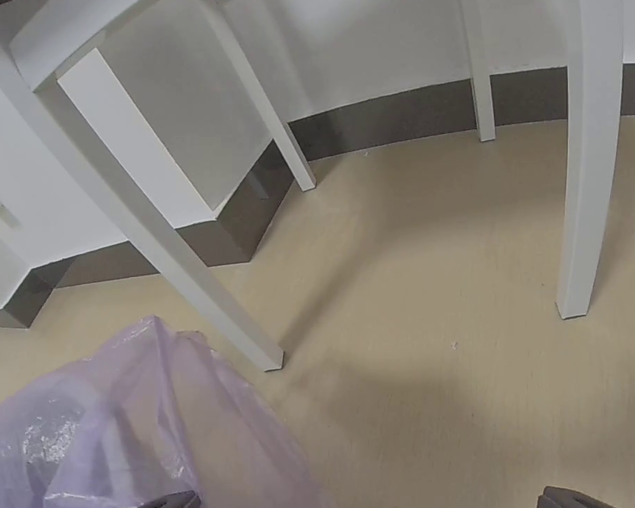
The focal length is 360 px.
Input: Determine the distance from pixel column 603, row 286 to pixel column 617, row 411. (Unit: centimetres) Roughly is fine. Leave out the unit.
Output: 14
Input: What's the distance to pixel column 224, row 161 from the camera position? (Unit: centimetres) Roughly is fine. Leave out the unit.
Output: 57
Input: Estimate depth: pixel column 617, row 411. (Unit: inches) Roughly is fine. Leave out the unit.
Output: 9
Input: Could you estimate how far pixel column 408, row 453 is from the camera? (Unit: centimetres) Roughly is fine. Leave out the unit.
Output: 28
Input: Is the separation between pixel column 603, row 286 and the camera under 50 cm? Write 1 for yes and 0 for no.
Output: 1
